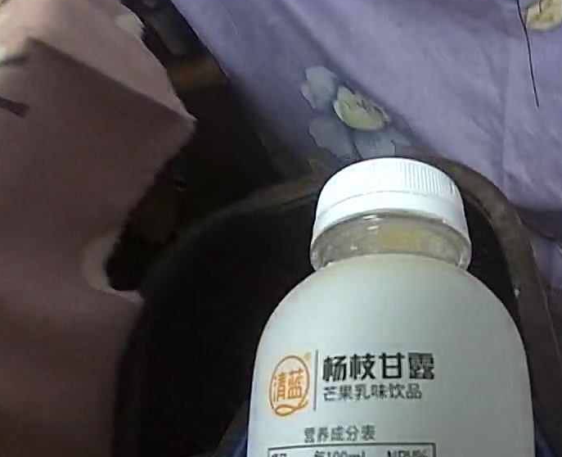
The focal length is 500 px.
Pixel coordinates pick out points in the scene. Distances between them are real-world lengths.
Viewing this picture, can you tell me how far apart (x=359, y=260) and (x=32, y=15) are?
194mm

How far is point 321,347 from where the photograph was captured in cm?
9.0

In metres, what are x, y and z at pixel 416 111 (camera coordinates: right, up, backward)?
(0.120, 0.108, -0.440)

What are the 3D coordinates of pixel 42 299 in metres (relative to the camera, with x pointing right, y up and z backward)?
(-0.089, -0.023, -0.170)

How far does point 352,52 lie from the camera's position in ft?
1.481

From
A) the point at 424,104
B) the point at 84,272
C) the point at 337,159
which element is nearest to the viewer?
the point at 84,272

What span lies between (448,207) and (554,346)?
91 millimetres

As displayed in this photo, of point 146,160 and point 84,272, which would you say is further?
point 146,160

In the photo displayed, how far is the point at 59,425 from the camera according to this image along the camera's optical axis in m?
0.167

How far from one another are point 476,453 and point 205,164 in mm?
703

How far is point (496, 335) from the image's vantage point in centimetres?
9.0

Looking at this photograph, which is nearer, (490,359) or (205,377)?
(490,359)

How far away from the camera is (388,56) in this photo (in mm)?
431

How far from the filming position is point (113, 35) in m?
0.239

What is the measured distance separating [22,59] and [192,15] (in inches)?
15.52

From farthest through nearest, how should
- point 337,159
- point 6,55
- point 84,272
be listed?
point 337,159
point 84,272
point 6,55

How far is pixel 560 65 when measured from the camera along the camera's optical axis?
0.325m

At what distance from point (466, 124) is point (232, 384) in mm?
288

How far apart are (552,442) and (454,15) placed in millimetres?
373

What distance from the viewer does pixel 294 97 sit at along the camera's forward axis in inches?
22.53

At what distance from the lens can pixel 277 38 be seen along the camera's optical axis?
518 millimetres

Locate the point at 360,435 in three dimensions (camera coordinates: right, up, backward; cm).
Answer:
(1.2, -3.4, -7.7)

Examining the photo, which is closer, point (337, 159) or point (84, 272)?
point (84, 272)
